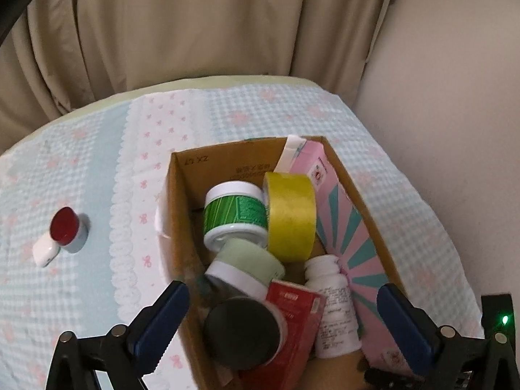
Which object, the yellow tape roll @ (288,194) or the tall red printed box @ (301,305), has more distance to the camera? yellow tape roll
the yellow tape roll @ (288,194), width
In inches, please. 1.7
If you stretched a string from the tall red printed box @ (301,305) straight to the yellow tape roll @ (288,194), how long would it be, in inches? 3.9
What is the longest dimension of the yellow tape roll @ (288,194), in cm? 8.6
